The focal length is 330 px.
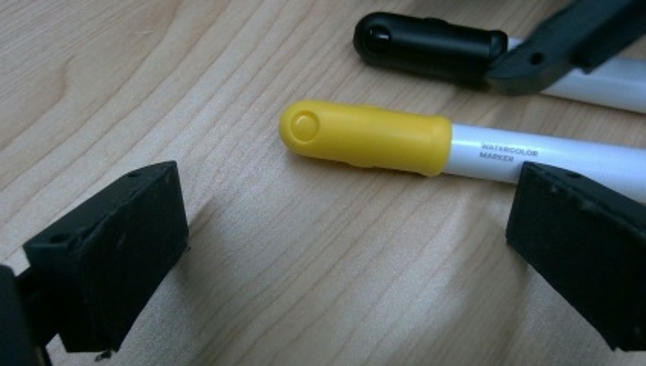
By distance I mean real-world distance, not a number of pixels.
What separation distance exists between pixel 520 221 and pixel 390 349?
4.5 cm

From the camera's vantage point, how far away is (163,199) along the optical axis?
74 millimetres

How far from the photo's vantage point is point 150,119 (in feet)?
0.356

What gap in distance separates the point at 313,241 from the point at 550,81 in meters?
0.082

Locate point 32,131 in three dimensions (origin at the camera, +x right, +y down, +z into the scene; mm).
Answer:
(-94, -16, 106)

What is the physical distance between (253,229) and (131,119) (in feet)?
0.187

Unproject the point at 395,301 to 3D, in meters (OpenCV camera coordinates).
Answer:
(0.020, 0.031, 0.087)

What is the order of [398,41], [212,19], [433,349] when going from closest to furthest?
[433,349], [398,41], [212,19]

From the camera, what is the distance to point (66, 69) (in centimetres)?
11.6

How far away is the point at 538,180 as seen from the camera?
2.86 inches

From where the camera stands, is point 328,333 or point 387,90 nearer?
point 328,333

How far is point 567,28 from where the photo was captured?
84 mm

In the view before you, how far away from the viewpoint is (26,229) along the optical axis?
94 millimetres

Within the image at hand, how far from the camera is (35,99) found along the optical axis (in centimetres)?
11.1

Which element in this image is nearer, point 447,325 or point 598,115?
point 447,325

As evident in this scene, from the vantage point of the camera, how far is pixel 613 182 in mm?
87

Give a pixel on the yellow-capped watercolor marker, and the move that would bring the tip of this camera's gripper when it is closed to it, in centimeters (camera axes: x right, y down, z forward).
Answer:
(396, 141), offset (0.9, -1.8, -2.5)

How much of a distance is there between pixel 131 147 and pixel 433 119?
9.2 cm
